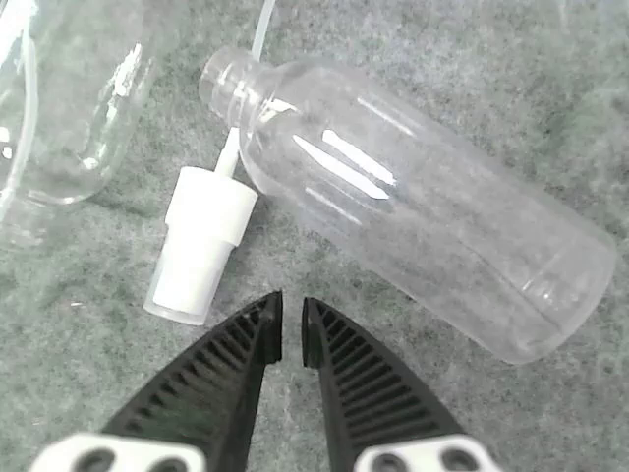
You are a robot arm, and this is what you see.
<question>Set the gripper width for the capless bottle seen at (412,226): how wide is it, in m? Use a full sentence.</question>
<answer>Measured across, the capless bottle seen at (412,226) comes to 0.052 metres.</answer>
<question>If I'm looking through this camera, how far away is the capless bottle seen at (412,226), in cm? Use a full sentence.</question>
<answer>The z-distance from the camera to the capless bottle seen at (412,226) is 14.2 centimetres.</answer>
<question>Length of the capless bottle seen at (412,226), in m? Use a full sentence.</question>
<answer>At full length, the capless bottle seen at (412,226) measures close to 0.147 metres.</answer>
